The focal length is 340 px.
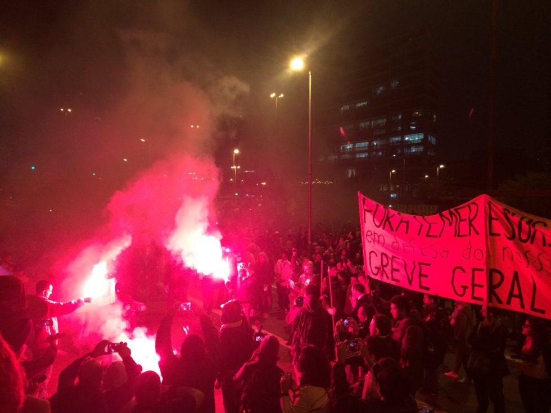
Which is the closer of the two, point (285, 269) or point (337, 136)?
point (285, 269)

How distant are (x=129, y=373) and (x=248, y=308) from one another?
450 centimetres

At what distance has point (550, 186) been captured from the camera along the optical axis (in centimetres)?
1953

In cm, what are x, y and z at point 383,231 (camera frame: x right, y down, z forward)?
(162, 37, 506)

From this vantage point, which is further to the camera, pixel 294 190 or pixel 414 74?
pixel 414 74

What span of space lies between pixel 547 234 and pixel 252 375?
10.7ft

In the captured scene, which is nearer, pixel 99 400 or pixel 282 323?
pixel 99 400

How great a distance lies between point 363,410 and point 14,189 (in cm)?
2501

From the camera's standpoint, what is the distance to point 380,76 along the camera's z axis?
64938 millimetres

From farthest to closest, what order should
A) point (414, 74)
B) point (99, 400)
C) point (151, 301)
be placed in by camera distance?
point (414, 74), point (151, 301), point (99, 400)

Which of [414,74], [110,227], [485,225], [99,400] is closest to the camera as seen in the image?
[99,400]

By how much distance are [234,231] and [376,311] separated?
49.4 feet

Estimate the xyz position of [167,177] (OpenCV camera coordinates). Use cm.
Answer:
(-493, -133, 1535)

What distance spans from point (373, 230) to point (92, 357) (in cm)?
395

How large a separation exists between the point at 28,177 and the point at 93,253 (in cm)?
1746

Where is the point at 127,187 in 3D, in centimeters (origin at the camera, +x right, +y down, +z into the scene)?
(-849, -106, 1931)

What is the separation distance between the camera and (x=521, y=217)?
3.70 meters

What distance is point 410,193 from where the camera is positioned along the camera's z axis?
55.2 metres

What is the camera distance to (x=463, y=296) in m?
4.13

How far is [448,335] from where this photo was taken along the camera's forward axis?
18.6 ft

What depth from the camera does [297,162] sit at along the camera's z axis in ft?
111

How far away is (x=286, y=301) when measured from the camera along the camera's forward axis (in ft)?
29.6

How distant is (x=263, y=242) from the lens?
15766 mm
